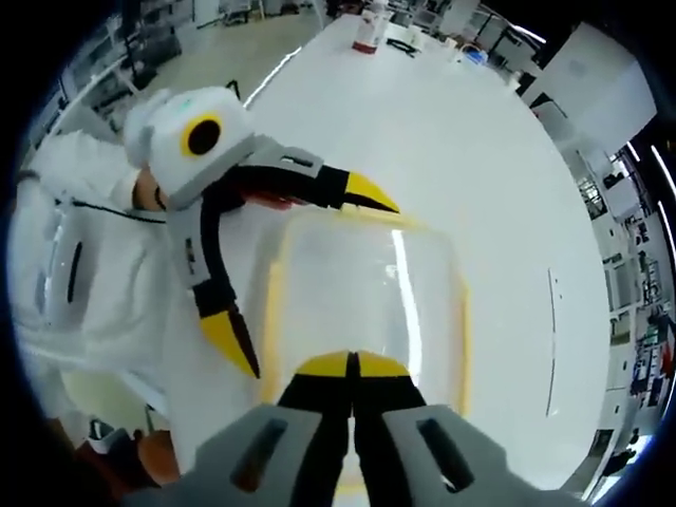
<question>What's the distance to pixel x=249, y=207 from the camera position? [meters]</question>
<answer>0.210</answer>
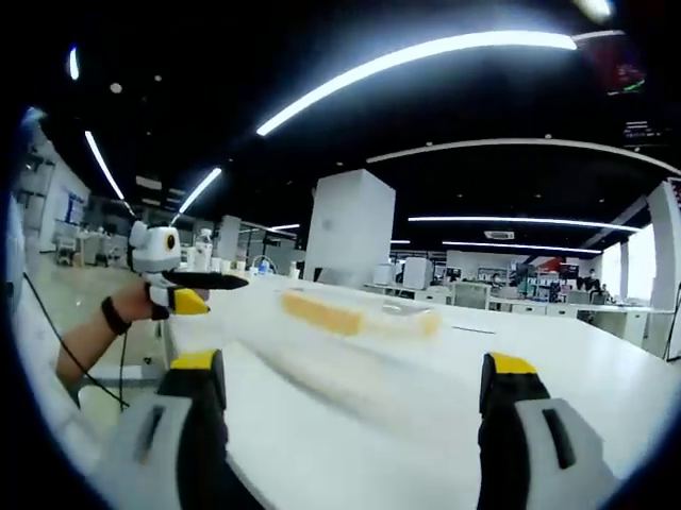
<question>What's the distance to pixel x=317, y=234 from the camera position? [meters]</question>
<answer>3.664</answer>
